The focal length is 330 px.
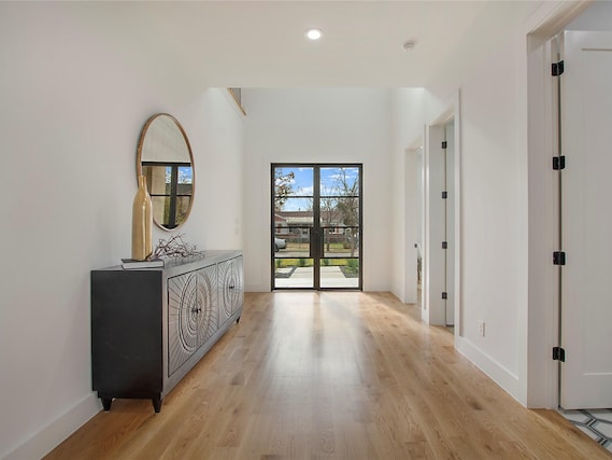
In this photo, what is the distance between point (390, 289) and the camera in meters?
5.65

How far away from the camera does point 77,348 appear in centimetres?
185

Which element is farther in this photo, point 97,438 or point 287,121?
point 287,121

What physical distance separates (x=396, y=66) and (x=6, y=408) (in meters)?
3.74

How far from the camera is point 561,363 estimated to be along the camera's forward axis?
1.87 m

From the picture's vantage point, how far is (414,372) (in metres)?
2.44

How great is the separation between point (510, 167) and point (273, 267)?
437 centimetres

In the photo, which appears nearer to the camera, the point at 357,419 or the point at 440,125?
the point at 357,419

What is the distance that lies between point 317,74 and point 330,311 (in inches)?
113

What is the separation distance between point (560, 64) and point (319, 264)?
4438 mm

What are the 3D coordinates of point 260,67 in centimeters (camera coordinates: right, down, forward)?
(-46, -168, 338)

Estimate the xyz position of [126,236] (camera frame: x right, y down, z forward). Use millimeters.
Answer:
(-1244, 46, 2322)

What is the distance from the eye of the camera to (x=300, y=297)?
5.20 metres

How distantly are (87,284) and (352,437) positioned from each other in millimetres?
1687

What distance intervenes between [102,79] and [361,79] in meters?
2.51

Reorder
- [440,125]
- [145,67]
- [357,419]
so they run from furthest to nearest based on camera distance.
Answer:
[440,125], [145,67], [357,419]

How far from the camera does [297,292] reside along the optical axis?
566 cm

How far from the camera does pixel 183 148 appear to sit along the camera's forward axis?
321 cm

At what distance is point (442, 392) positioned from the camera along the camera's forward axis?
211 cm

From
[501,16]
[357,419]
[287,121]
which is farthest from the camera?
[287,121]

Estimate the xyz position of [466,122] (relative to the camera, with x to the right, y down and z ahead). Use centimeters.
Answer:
(138, -92, 272)

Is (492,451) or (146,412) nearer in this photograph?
(492,451)

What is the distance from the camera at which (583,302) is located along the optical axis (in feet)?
6.06
